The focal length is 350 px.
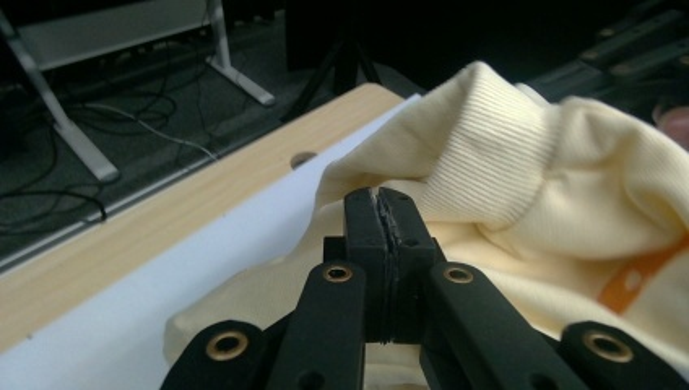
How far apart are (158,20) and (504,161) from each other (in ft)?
5.947

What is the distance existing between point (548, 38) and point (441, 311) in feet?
3.652

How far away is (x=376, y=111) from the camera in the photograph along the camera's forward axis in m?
0.622

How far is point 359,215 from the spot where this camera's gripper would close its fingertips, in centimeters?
1.9

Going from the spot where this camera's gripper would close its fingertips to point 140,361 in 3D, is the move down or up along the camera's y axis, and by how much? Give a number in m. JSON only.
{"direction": "down", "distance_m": 0.139}

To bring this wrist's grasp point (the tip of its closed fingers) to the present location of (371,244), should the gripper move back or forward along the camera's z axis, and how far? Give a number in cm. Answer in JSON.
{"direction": "back", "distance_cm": 3.2}

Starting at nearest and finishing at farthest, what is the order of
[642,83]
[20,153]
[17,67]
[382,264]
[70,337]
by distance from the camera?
1. [382,264]
2. [642,83]
3. [70,337]
4. [17,67]
5. [20,153]

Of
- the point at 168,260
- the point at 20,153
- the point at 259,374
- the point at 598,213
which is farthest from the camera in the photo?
the point at 20,153

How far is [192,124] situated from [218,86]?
292 millimetres

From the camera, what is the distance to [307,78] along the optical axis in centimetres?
188.0

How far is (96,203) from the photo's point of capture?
51.06 inches

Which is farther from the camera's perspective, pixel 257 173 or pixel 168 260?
pixel 257 173

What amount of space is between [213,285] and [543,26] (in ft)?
3.401

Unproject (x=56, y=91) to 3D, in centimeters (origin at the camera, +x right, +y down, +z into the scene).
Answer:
(-130.6, -46.9, 158.3)

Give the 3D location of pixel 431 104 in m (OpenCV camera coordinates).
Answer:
(0.034, -0.035, 0.137)

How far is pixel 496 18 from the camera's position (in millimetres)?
1024

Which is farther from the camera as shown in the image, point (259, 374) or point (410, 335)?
point (410, 335)

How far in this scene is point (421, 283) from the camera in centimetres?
7.9

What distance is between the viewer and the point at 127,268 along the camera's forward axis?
15.06 inches

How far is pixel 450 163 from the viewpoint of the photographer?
0.125 metres

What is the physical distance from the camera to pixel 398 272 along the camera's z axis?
80mm

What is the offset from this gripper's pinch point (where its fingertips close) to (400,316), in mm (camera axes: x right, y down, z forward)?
(3, 21, -32)

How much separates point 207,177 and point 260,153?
85 millimetres

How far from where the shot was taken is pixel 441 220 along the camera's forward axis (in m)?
0.134

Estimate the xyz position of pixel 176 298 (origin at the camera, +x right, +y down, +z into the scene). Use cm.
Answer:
(-16.6, 10.2, 34.7)

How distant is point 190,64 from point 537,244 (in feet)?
6.754

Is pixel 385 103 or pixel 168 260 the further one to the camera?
pixel 385 103
